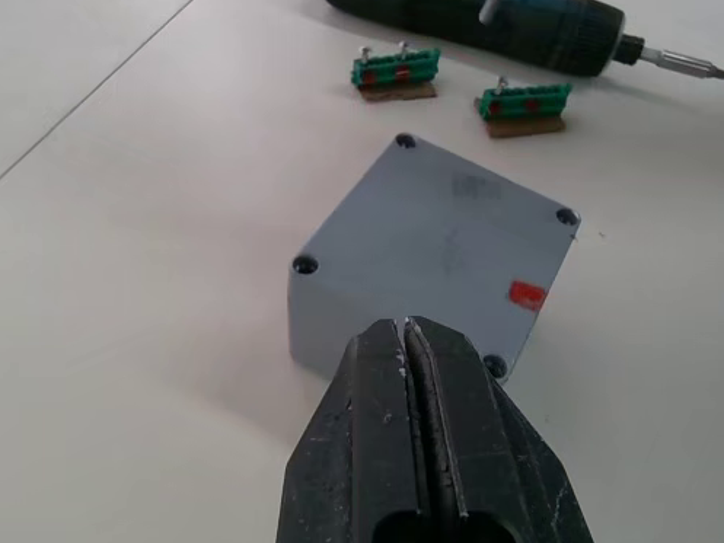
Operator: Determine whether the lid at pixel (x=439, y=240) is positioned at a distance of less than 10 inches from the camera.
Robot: yes
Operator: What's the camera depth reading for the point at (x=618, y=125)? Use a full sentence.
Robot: The distance from the camera to the point at (x=618, y=125) is 12.3 inches.
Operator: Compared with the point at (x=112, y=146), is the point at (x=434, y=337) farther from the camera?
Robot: no
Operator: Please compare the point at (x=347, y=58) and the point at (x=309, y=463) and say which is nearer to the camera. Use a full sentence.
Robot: Of the point at (x=347, y=58) and the point at (x=309, y=463), the lower depth value goes to the point at (x=309, y=463).
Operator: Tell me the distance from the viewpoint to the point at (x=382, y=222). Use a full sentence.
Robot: Looking through the camera, the point at (x=382, y=222) is about 7.2 inches away.
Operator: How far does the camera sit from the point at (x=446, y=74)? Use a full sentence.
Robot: Relative to the camera, the point at (x=446, y=74) sits at a depth of 12.7 inches.
